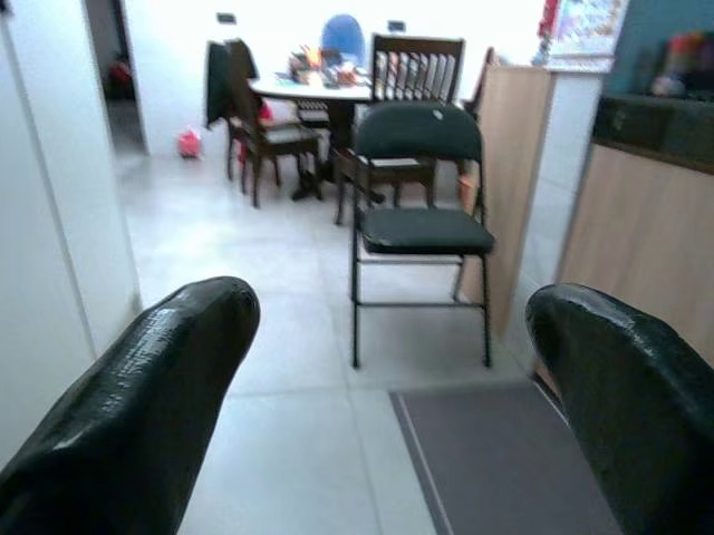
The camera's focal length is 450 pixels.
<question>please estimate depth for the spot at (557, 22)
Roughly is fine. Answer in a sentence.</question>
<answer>The spot at (557, 22) is at a depth of 120 centimetres.</answer>
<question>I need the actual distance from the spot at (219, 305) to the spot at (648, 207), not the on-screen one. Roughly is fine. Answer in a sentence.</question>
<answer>The segment joining the spot at (219, 305) and the spot at (648, 207) has a length of 108 centimetres.</answer>
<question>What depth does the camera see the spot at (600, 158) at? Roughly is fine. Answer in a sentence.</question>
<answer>The spot at (600, 158) lies at roughly 106 centimetres from the camera.</answer>
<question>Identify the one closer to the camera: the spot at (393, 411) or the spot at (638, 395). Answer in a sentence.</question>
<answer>Between the spot at (393, 411) and the spot at (638, 395), the one more in the foreground is the spot at (638, 395).</answer>
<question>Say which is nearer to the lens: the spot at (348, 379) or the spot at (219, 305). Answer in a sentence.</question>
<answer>Between the spot at (348, 379) and the spot at (219, 305), the one closer to the camera is the spot at (219, 305).</answer>
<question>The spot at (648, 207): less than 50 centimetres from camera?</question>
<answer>No.</answer>
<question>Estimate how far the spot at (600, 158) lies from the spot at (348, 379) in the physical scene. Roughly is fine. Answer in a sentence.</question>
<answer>Between the spot at (348, 379) and the spot at (600, 158), the distance is 87 centimetres.</answer>
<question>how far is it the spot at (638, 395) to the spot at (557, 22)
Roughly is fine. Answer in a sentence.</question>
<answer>The direct distance between the spot at (638, 395) and the spot at (557, 22) works out to 140 centimetres.</answer>
